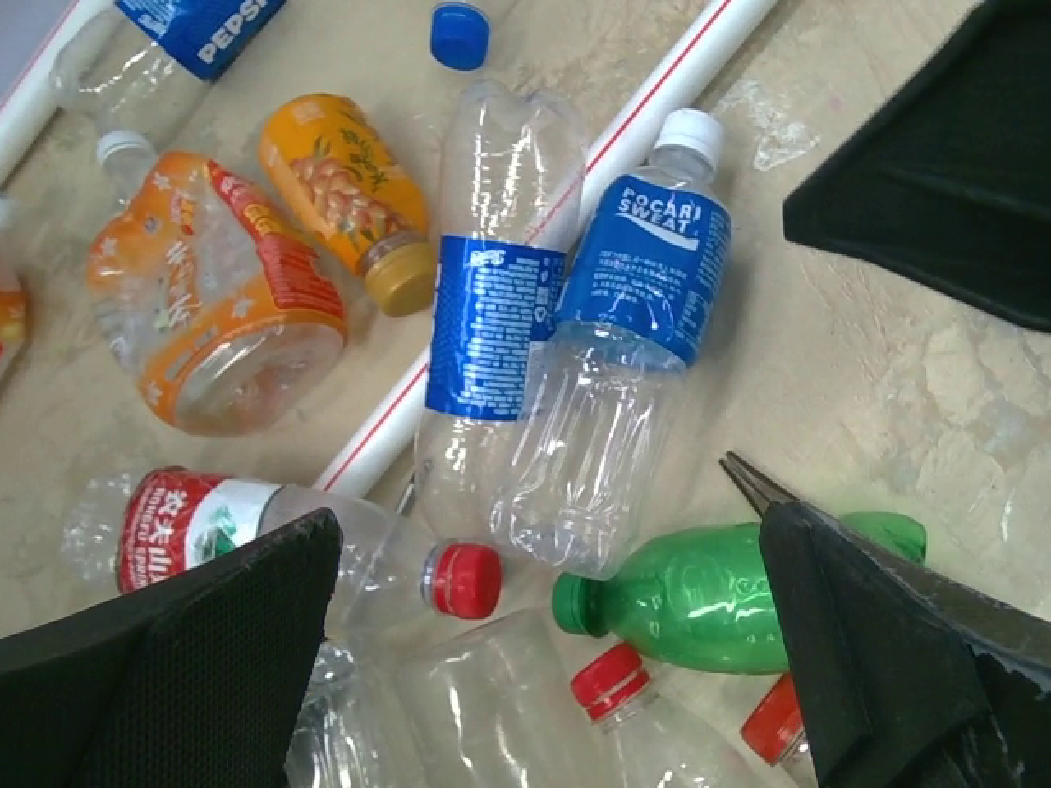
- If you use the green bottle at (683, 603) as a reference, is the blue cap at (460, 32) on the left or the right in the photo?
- Left
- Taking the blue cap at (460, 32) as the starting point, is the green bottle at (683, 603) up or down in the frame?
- Down
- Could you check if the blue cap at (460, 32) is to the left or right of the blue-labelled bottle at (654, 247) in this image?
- Left
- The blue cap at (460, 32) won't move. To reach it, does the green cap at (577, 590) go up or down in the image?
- Up
